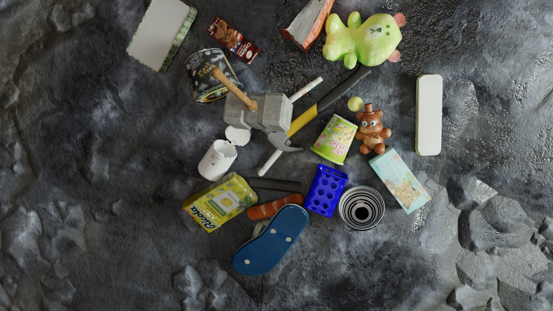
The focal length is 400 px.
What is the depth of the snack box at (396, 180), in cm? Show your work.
Edge pixels: (380, 154), (420, 207)
Real size ≈ 17.7 cm
Size in the image = sqrt((420 - 380)^2 + (207 - 154)^2) = 66 px
Distance = focal length * real size / size in the image = 400 * 17.7 / 66 = 107.3 cm
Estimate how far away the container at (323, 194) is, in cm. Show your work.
Edge pixels: (334, 169), (316, 212)
Real size ≈ 12.7 cm
Size in the image = sqrt((334 - 316)^2 + (212 - 169)^2) = 47 px
Distance = focal length * real size / size in the image = 400 * 12.7 / 47 = 108.1 cm
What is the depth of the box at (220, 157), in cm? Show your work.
Edge pixels: (242, 129), (205, 179)
Real size ≈ 17.2 cm
Size in the image = sqrt((242 - 205)^2 + (179 - 129)^2) = 62 px
Distance = focal length * real size / size in the image = 400 * 17.2 / 62 = 111.0 cm
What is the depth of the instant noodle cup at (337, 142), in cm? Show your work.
Edge pixels: (346, 119), (325, 158)
Real size ≈ 11.6 cm
Size in the image = sqrt((346 - 325)^2 + (158 - 119)^2) = 44 px
Distance = focal length * real size / size in the image = 400 * 11.6 / 44 = 105.5 cm
